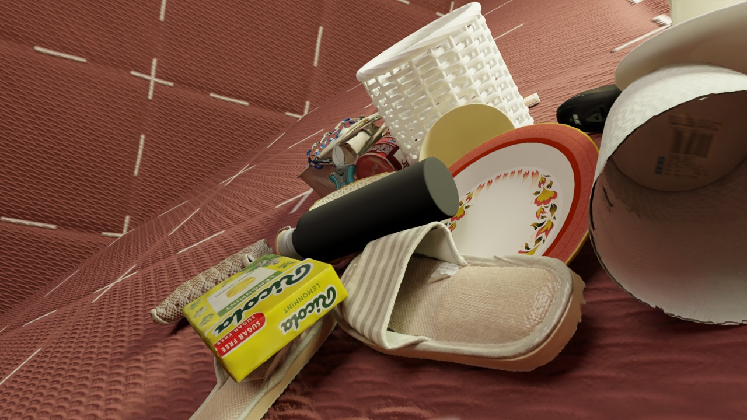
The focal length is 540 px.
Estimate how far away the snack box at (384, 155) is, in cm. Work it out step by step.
Edges: (354, 178), (401, 151)
True span across the line of sight ≈ 9.0 cm
Apparent span = √((401 - 354)² + (178 - 151)²) = 54 px
Distance from the camera = focal length · true span / apparent span = 540 · 9.0 / 54 = 90.0 cm
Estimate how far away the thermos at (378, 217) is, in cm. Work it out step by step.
Edges: (277, 253), (453, 182)
True span across the line of sight ≈ 20.1 cm
Apparent span = √((453 - 277)² + (253 - 182)²) = 190 px
Distance from the camera = focal length · true span / apparent span = 540 · 20.1 / 190 = 57.1 cm
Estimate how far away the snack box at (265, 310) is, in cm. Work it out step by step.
Edges: (214, 354), (330, 264)
True span across the line of sight ≈ 14.4 cm
Apparent span = √((330 - 214)² + (354 - 264)²) = 147 px
Distance from the camera = focal length · true span / apparent span = 540 · 14.4 / 147 = 52.9 cm
